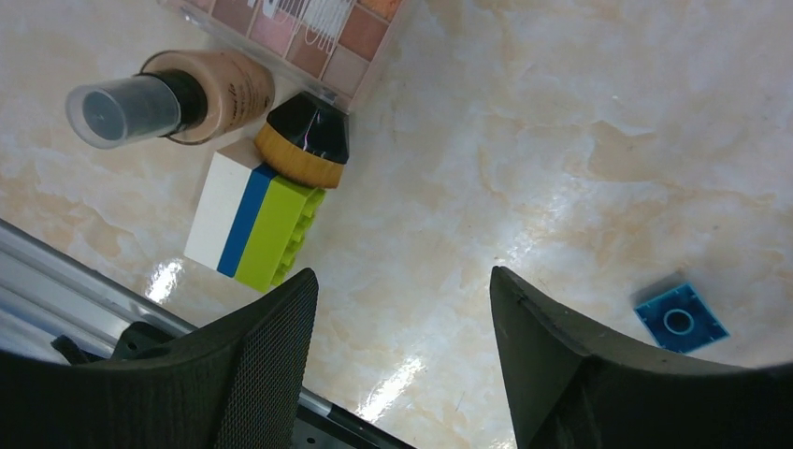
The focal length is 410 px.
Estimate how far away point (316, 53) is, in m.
0.19
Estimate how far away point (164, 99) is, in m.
0.14
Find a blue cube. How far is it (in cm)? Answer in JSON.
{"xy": [684, 326], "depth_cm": 21.5}
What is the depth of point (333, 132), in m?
0.19
